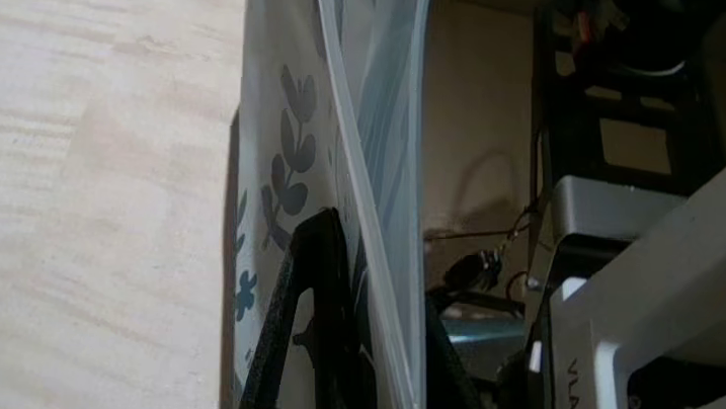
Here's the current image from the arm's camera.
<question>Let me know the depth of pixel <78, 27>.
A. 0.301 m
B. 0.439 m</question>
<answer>A</answer>
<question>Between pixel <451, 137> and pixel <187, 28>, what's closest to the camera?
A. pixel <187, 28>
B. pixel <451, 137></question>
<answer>A</answer>
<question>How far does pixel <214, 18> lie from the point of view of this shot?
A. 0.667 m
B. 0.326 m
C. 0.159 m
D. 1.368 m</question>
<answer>B</answer>
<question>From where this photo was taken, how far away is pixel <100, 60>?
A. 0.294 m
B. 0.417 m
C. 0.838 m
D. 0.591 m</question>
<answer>A</answer>
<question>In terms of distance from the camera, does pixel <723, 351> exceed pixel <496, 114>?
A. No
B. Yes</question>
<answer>A</answer>
